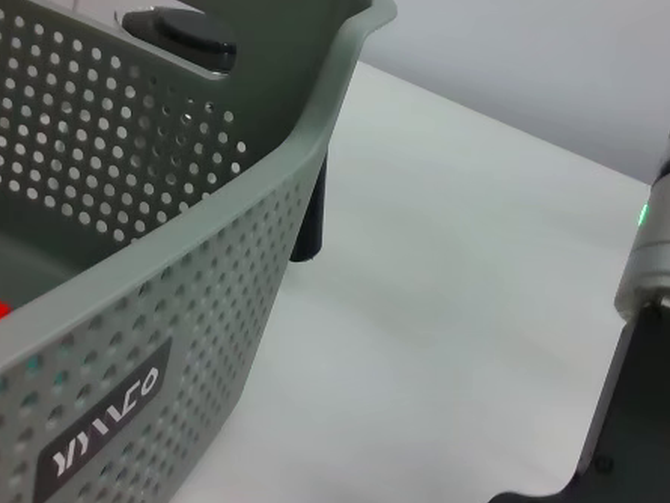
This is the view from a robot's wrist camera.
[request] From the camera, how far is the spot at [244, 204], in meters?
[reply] Roughly 0.244m from the viewpoint.
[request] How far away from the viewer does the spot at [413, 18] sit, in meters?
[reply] Looks like 0.900m.
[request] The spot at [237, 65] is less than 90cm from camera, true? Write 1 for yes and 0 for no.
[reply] 1
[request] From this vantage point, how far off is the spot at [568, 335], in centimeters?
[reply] 56.1cm.
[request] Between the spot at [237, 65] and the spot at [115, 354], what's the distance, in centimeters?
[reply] Best guess: 19.5cm.
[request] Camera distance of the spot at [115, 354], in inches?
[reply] Roughly 8.8in from the viewpoint.
